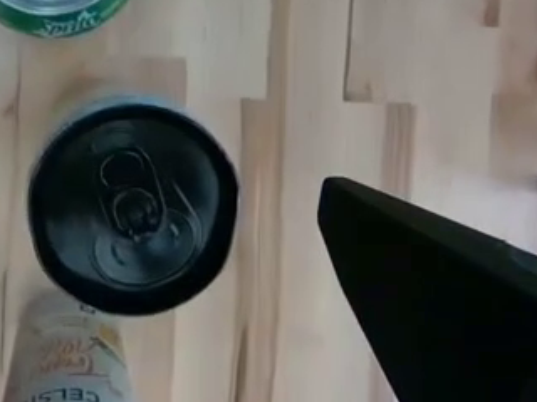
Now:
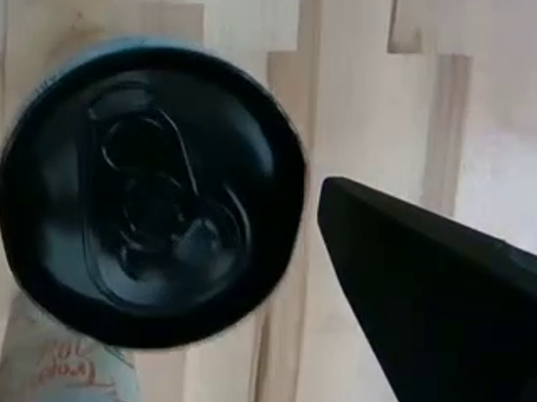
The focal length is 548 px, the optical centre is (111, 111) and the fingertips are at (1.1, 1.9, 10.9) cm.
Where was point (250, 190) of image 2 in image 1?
[202, 204]
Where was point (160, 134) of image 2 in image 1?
[139, 164]
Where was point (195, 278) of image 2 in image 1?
[163, 264]
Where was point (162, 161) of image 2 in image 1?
[140, 183]
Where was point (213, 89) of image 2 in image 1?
[179, 135]
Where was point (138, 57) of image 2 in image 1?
[125, 111]
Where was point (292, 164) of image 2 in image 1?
[230, 188]
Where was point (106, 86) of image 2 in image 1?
[102, 130]
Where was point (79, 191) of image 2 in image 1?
[83, 202]
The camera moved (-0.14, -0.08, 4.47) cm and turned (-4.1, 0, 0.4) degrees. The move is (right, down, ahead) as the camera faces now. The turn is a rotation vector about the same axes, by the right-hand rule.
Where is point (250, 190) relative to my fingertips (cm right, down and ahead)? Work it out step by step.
Same point in image 1: (202, 204)
Lens distortion: small
Without the rotation = (202, 204) rotated by (4.1, 0, -0.4) degrees = (202, 163)
Shift in x = 202 - 250 = -48 px
Pixels from centre = 202 - 111 = 91 px
Depth = (focal length * move right - pixels from centre * move ahead) / shift = (548 * (-0.14) - 91 * 4.47) / (-48) = (-76.72 - 406.77) / (-48) = -483.49 / (-48) = 10.1 cm
Right of the camera = (x - centre x) * depth / focal length = (250 - 111) * 10.1 / 548 = 2.6 cm
Down from the camera = (y - centre y) * depth / focal length = (190 - 111) * 10.1 / 548 = 1.5 cm
Offset = (right, down, depth) - fingertips = (2.6, 1.5, 10.1) - (1.1, 1.9, 10.9) = (1.5, -0.4, -0.8) cm
Between the fingers? yes
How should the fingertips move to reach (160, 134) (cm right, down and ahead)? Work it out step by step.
Same point in image 1: (139, 164)
Lens distortion: small
Without the rotation = (139, 164) rotated by (4.1, 0, -0.4) degrees = (139, 124)
Shift in x = 139 - 160 = -21 px
Pixels from centre = 139 - 111 = 28 px
Depth = (focal length * move right - pixels from centre * move ahead) / shift = (548 * (-0.14) - 28 * 4.47) / (-21) = (-76.72 - 125.16) / (-21) = -201.88 / (-21) = 9.6 cm
Right of the camera = (x - centre x) * depth / focal length = (160 - 111) * 9.6 / 548 = 0.9 cm
Down from the camera = (y - centre y) * depth / focal length = (134 - 111) * 9.6 / 548 = 0.4 cm
Offset = (right, down, depth) - fingertips = (0.9, 0.4, 9.6) - (1.1, 1.9, 10.9) = (-0.2, -1.5, -1.3) cm
Between the fingers? no
